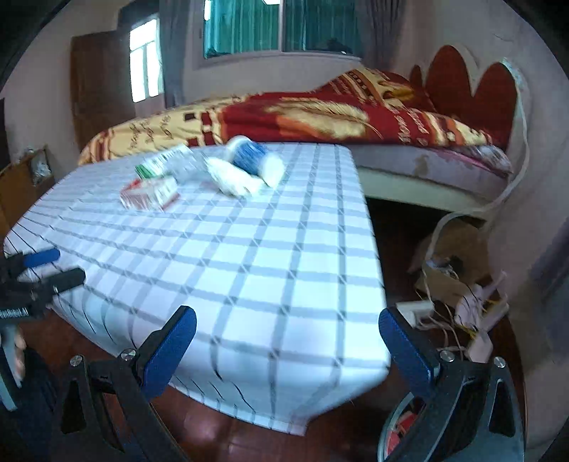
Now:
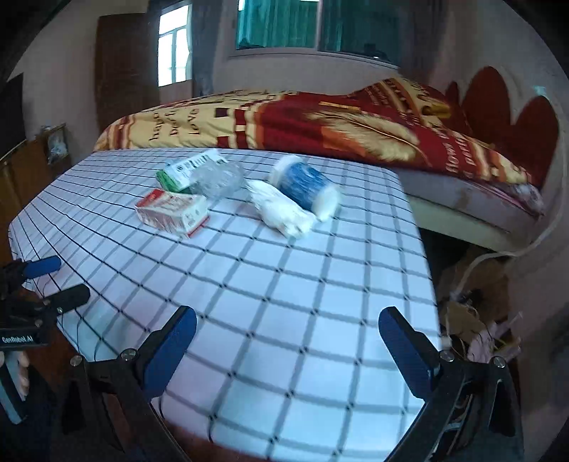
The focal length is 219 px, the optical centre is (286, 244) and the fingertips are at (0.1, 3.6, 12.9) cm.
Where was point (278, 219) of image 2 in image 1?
[230, 184]
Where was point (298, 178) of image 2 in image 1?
[245, 152]
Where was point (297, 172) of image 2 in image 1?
[245, 148]
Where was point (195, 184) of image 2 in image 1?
[167, 172]
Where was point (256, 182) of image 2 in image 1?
[212, 160]
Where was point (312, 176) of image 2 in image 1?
[256, 149]
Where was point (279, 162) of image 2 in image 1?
[230, 143]
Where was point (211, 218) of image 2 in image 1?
[180, 195]
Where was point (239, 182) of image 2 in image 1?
[202, 166]
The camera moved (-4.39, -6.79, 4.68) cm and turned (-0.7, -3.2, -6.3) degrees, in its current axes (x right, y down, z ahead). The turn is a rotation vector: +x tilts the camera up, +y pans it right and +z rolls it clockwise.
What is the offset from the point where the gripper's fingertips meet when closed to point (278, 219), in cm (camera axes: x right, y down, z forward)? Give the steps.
In image 1: (230, 184)
Lens distortion: too large to triangulate
Depth ≈ 25.6 cm
Right of the camera = (x - centre x) · depth / focal length = (278 - 286) · 25.6 / 219 = -0.9 cm
Down from the camera = (y - centre y) · depth / focal length = (219 - 244) · 25.6 / 219 = -2.9 cm
Offset = (right, down, depth) - fingertips = (-0.9, -2.9, 25.6) - (0.1, 3.6, 12.9) = (-1.0, -6.5, 12.7) cm
Between the fingers? no
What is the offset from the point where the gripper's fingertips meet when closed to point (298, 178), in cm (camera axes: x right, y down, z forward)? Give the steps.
In image 1: (245, 152)
Lens distortion: too large to triangulate
Depth ≈ 26.8 cm
Right of the camera ≈ 1.4 cm
Down from the camera ≈ -8.4 cm
Offset = (right, down, depth) - fingertips = (1.4, -8.4, 26.8) - (0.1, 3.6, 12.9) = (1.3, -12.0, 13.9) cm
Between the fingers? no
